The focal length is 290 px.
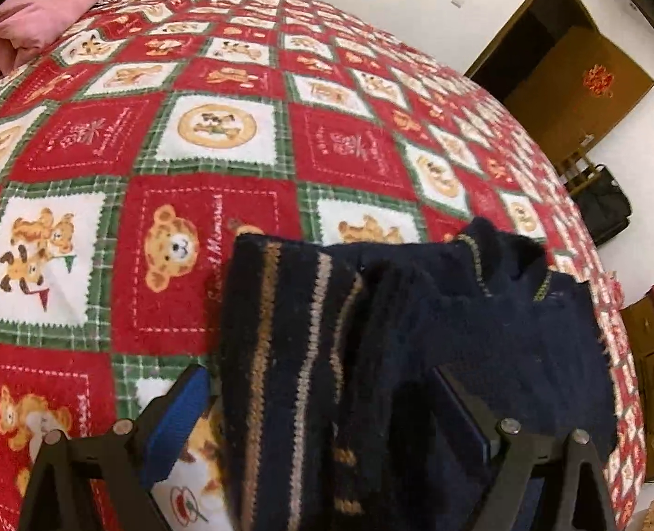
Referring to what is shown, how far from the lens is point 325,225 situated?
15.6 centimetres

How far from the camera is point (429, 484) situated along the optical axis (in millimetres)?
88

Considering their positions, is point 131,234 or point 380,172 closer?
point 131,234

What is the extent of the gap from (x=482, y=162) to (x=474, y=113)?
285mm

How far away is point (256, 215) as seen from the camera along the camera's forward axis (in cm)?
14.1

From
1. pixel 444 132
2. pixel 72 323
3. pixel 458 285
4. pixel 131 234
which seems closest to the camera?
pixel 72 323

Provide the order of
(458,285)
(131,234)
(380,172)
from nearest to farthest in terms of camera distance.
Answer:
(131,234) < (458,285) < (380,172)

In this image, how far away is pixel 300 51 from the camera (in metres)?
0.304

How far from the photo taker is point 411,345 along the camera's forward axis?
12.0 centimetres

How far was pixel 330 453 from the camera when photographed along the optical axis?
90mm

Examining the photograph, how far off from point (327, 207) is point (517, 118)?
296.2 cm

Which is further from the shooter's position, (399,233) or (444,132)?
(444,132)

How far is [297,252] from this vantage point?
0.327 ft

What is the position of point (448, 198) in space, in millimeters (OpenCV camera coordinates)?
(108, -61, 233)

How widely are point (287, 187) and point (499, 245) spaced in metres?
0.163

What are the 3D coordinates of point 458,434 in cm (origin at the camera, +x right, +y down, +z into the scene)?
(4.5, 5.5, 7.5)

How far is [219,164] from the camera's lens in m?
0.145

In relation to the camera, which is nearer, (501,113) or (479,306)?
(479,306)

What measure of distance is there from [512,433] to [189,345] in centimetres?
12.3

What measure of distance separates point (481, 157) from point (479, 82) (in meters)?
4.064

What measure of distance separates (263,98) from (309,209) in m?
0.118

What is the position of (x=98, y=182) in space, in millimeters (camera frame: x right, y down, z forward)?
(-124, -49, 113)

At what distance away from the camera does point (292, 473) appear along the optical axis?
0.082 meters
